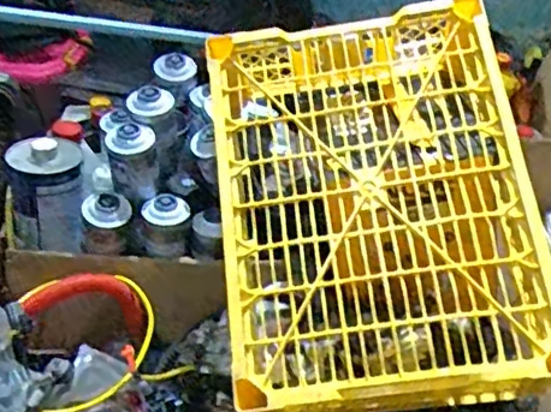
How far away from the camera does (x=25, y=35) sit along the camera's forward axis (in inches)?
42.02

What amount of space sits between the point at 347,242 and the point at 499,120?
20.2 cm

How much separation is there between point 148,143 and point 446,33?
1.252ft

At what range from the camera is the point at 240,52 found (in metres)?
0.768

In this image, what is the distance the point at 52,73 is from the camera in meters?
1.213

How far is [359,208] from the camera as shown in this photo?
0.699m

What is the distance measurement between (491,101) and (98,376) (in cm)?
54.4

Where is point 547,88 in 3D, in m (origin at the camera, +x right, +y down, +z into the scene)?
(0.527, -0.229, 1.358)

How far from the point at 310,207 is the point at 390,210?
80 millimetres

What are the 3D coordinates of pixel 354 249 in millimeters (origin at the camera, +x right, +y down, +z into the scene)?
(78, 43, 691)

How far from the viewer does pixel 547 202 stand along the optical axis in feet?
3.423

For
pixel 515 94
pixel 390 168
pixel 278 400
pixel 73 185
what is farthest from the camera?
pixel 515 94

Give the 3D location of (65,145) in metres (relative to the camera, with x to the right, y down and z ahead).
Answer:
(-0.271, -0.078, 0.892)

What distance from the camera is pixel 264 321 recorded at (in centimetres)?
68.7

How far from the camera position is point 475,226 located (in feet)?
2.237

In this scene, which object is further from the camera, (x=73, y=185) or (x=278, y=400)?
(x=73, y=185)

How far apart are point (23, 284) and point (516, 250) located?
611 mm

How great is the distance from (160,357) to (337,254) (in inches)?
11.57

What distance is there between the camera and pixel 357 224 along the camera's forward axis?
2.289ft

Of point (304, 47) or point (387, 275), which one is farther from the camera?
point (304, 47)

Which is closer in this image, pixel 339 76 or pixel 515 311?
pixel 515 311

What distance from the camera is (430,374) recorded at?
63.8 cm

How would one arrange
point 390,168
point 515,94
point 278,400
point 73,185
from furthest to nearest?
point 515,94
point 73,185
point 390,168
point 278,400
